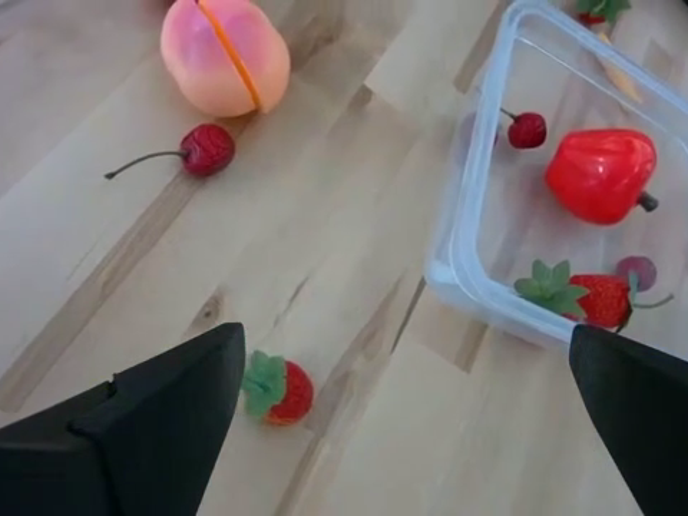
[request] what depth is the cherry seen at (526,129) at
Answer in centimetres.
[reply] 28.1 centimetres
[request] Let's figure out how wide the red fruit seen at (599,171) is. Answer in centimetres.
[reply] 5.3 centimetres
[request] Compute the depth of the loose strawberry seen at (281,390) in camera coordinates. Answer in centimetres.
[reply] 18.5 centimetres
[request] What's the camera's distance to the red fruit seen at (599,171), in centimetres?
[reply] 26.2 centimetres
